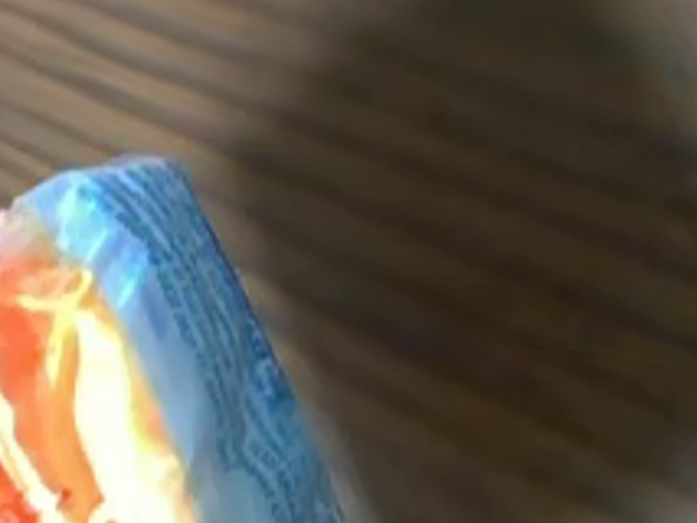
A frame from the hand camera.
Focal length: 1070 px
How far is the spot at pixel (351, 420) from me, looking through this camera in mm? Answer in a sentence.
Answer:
From the look of it, the spot at pixel (351, 420) is 130 mm from the camera.
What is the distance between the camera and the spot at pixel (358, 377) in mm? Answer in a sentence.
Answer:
From the viewpoint of this photo, the spot at pixel (358, 377) is 128 mm away.
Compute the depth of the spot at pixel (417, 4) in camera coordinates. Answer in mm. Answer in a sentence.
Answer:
From where the picture was taken, the spot at pixel (417, 4) is about 116 mm away.
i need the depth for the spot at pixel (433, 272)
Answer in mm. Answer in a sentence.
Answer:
The camera sees the spot at pixel (433, 272) at a depth of 119 mm.
